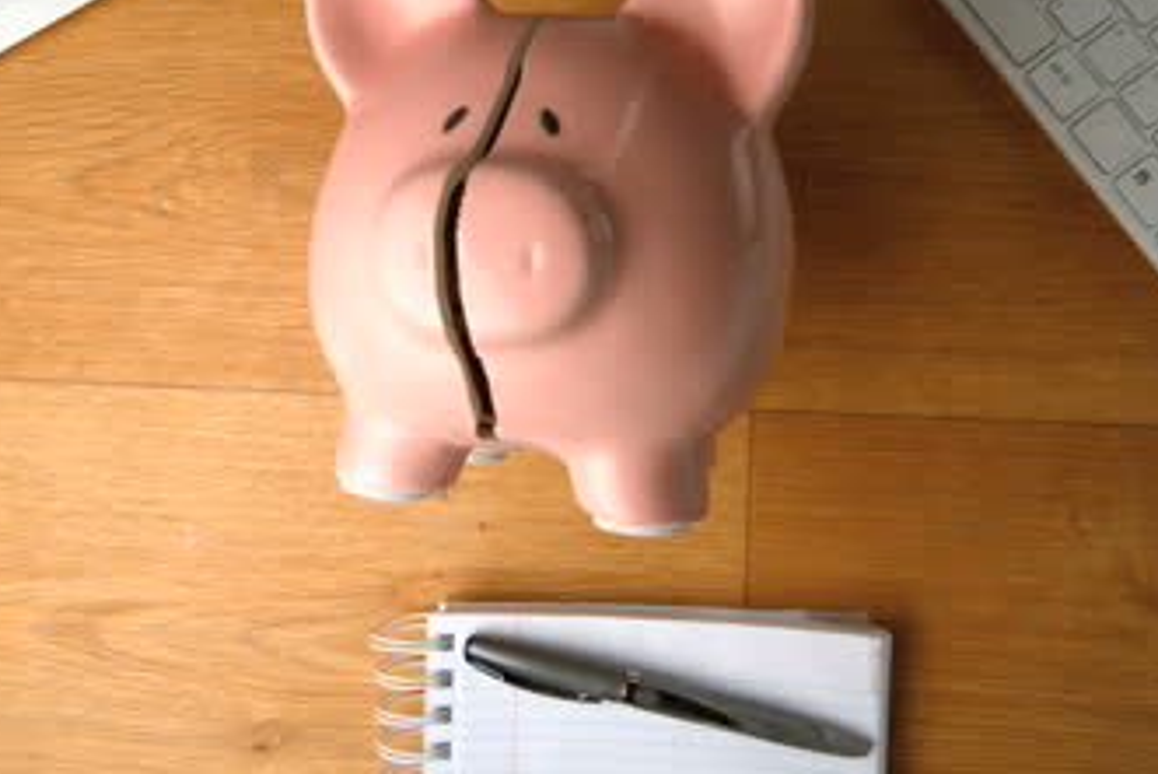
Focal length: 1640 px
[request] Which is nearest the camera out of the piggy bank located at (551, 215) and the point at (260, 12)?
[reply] Should be the piggy bank located at (551, 215).
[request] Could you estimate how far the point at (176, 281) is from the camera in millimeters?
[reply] Maybe 634 mm.
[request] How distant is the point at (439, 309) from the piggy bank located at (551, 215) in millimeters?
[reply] It comes to 39 mm.
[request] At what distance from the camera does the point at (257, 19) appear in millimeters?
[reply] Roughly 629 mm.
